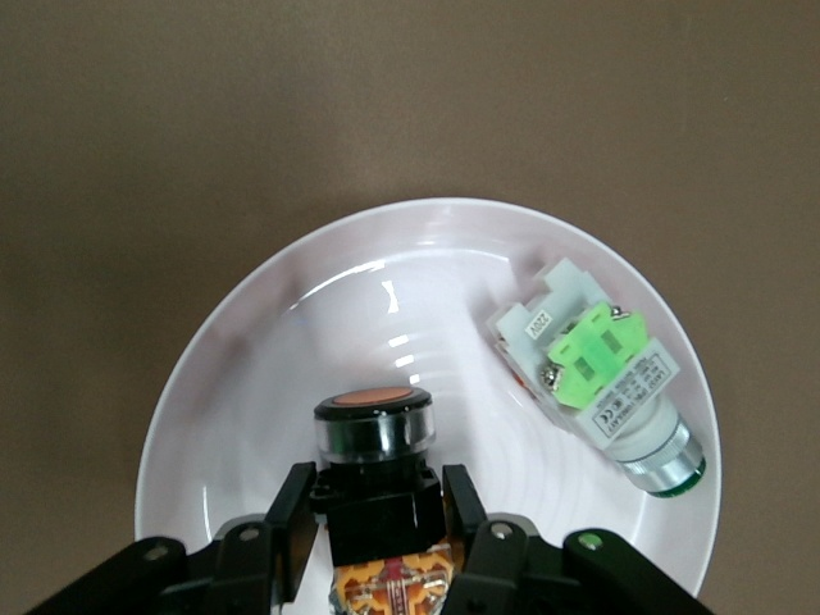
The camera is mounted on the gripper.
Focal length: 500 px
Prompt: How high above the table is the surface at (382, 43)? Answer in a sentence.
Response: It's 0.0 in up.

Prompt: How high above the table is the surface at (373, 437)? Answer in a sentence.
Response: Its height is 1.1 in.

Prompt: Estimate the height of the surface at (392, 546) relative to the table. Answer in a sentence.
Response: Its height is 1.2 in.

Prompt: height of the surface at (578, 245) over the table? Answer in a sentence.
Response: Its height is 0.7 in.

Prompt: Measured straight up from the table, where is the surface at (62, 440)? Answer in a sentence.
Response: Its height is 0.0 in.

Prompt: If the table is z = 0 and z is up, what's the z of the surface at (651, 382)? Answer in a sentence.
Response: It's 1.1 in up.

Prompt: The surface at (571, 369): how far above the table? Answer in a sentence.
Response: It's 1.1 in up.

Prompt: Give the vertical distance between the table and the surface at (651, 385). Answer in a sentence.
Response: It's 1.2 in up.

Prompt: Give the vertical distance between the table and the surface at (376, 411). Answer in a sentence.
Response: It's 1.0 in up.

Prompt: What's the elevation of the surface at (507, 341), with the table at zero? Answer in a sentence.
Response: It's 0.8 in up.

